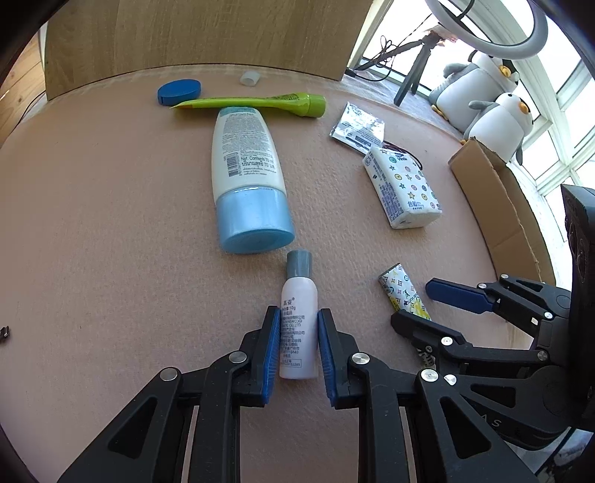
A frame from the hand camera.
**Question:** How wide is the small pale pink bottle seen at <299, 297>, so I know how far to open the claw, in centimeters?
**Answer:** It's about 1.9 cm across.

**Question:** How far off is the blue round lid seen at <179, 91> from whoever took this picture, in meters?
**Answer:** Depth: 0.171 m.

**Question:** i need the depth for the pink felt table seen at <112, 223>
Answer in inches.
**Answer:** Estimated at 4.6 in.

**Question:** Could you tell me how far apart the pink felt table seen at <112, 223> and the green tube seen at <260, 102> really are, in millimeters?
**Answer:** Around 163 mm, point to point.

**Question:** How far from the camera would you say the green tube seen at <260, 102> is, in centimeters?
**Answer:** 17.8 cm or so.

